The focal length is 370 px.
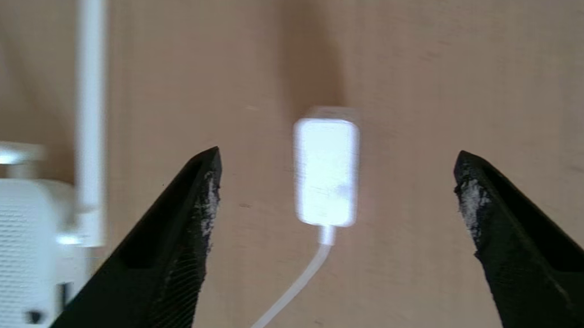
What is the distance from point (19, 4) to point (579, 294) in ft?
1.115

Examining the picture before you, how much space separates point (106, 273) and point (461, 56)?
214 millimetres

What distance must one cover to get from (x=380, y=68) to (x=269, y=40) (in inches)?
2.78

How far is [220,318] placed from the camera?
0.780 ft

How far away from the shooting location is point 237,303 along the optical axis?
0.236 meters

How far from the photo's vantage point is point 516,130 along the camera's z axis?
0.209 m

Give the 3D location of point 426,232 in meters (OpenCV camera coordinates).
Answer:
(0.081, 0.041, 0.217)

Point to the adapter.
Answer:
[326,172]

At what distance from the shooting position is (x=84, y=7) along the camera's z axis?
0.835 feet

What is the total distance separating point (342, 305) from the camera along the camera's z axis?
225mm

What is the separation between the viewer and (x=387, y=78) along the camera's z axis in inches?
8.73

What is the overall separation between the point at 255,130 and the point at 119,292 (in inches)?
6.78

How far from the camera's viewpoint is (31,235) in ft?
0.737

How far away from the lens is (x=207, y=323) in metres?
0.240

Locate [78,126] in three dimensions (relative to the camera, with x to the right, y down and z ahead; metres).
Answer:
(-0.143, -0.025, 0.254)
